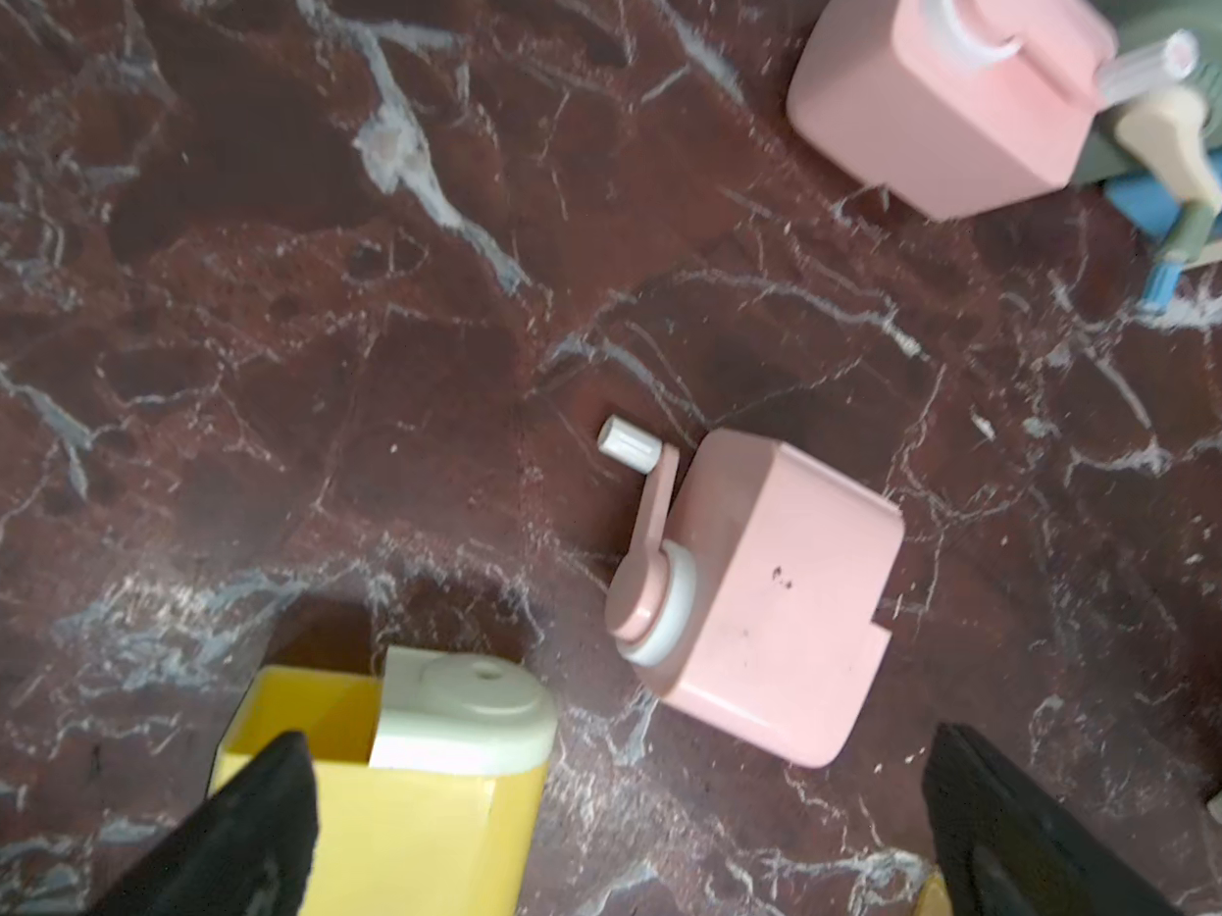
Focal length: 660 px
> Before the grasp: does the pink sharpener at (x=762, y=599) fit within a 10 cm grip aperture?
yep
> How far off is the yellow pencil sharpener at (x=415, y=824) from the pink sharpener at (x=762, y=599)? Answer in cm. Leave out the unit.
10.4
